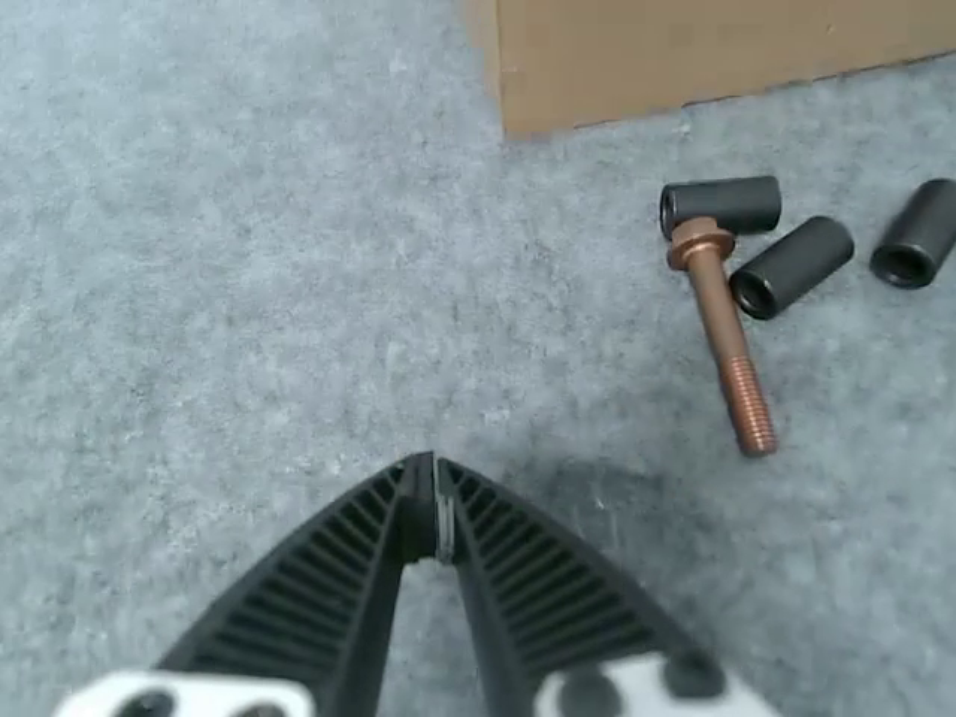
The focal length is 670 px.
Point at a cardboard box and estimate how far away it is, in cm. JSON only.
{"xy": [569, 63], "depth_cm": 23.2}
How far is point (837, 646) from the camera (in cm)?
16.2
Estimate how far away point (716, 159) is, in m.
0.245
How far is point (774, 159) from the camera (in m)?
0.243
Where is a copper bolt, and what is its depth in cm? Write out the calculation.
Pixel: (702, 245)
Endpoints: (695, 220), (743, 451)
Size in the image = √((743 − 695)² + (451 − 220)²) = 236 px
Real size ≈ 7.3 cm
Depth = focal length × real size / size in the image = 670 × 7.3 / 236 = 20.7 cm
